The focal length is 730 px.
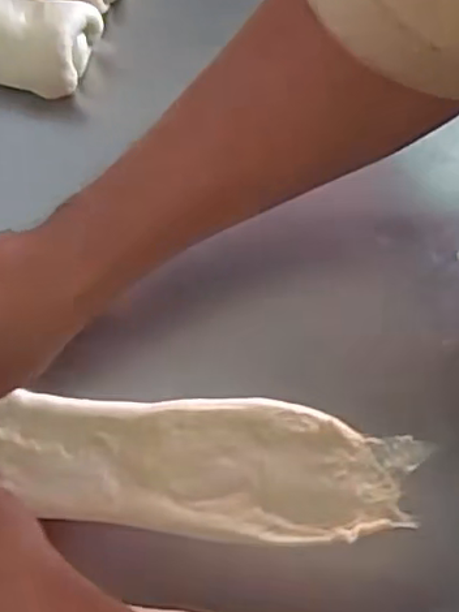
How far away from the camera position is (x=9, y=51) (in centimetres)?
39.4

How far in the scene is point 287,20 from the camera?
262 mm

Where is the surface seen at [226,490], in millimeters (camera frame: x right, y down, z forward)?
(-2, 96, 386)

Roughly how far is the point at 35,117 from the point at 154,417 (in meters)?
0.200

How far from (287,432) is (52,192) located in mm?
204

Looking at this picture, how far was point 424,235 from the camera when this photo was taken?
41.9 centimetres

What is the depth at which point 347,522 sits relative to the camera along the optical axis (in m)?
0.384

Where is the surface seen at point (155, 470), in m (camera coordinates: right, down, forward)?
(-0.039, 0.086, 0.388)

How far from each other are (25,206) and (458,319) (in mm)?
263

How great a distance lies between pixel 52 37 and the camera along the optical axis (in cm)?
39.1

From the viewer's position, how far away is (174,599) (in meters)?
0.500

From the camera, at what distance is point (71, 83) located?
40.9 centimetres

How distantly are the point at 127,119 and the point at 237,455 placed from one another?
0.217 metres

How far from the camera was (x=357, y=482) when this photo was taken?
0.387 meters

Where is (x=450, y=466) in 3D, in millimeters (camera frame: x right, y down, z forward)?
(116, 84, 391)

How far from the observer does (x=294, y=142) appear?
278 millimetres
